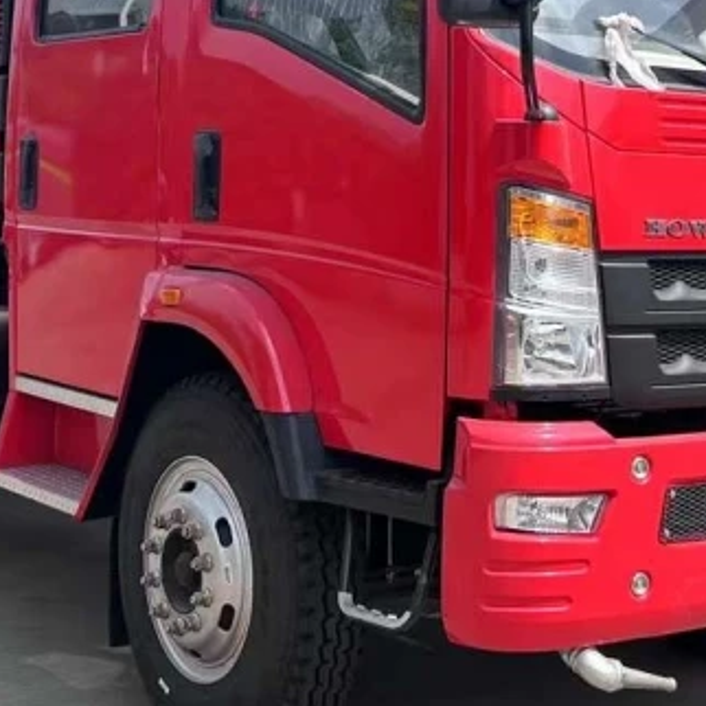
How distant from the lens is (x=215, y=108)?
4.53m

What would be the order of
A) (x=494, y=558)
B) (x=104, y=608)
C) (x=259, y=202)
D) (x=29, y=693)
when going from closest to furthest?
(x=494, y=558)
(x=259, y=202)
(x=29, y=693)
(x=104, y=608)

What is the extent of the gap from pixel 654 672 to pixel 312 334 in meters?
2.09

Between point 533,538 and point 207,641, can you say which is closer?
point 533,538

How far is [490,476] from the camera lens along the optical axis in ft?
12.0

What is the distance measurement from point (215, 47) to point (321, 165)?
60 cm

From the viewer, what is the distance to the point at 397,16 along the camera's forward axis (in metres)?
3.96

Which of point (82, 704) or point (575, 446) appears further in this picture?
point (82, 704)

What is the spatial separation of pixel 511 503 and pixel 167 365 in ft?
4.90

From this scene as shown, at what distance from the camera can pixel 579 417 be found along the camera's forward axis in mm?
3818

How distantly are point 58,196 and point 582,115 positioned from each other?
217 centimetres

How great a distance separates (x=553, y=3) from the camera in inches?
148

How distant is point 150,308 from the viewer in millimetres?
4641

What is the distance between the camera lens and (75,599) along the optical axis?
20.7 ft

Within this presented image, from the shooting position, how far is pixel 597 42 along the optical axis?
3.79 metres

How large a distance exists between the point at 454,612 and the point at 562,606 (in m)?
0.24

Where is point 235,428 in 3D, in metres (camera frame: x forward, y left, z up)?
(4.39, 0.31, -0.20)

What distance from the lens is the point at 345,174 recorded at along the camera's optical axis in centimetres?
408

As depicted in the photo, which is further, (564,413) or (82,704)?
(82,704)

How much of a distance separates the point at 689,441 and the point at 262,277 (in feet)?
3.96

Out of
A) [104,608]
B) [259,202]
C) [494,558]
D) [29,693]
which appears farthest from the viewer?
[104,608]

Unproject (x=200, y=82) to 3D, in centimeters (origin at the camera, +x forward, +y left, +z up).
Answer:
(460, 42, 75)

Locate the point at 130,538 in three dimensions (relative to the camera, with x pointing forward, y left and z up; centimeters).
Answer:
(477, 63, -52)
